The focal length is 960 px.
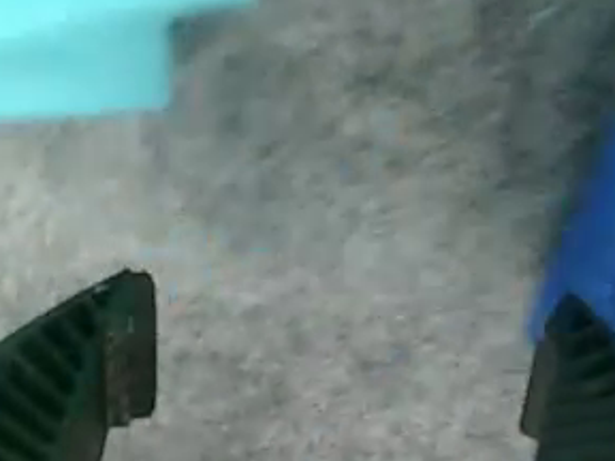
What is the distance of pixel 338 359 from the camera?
155mm

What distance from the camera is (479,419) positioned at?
0.535 feet

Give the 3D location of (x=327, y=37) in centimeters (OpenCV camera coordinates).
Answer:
(0.3, -2.7, 13.1)

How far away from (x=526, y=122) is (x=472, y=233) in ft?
0.061

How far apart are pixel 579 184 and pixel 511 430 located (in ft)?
0.144

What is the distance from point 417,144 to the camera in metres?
0.140

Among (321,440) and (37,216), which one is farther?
(321,440)

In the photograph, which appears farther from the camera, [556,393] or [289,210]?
[289,210]

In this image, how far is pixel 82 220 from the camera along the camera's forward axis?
5.49 inches

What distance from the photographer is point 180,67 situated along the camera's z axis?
13.1 cm

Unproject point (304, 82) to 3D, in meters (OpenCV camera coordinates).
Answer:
(0.000, -0.021, 0.134)

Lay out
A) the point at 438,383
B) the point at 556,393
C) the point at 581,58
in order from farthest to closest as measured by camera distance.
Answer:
the point at 438,383
the point at 581,58
the point at 556,393

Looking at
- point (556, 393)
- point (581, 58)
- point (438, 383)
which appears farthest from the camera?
point (438, 383)

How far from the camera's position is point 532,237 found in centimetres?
14.9

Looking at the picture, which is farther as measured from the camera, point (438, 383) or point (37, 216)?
point (438, 383)

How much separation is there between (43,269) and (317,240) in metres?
0.041

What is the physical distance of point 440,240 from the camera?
0.484ft

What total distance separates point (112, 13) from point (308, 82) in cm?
3.6

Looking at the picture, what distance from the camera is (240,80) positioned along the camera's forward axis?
133 millimetres

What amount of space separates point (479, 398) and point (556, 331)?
43 mm

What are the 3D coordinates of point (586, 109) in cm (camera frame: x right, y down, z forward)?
(4.0, -1.7, 14.0)

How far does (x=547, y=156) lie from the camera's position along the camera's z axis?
14.3cm

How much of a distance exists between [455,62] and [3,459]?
0.080 m
